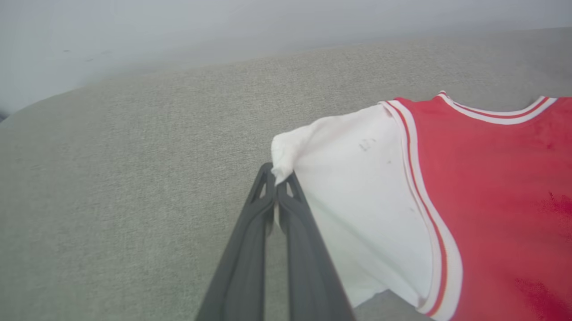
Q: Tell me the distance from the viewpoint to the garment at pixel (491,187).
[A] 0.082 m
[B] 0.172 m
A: [B]
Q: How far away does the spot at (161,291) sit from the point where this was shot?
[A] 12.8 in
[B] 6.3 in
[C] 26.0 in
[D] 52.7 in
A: [B]
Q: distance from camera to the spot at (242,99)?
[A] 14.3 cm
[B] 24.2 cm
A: [B]
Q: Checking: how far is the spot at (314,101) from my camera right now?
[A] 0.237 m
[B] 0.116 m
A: [A]
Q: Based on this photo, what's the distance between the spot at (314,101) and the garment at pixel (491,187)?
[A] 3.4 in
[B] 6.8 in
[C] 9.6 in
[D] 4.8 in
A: [B]
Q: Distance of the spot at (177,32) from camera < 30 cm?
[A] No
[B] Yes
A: [A]
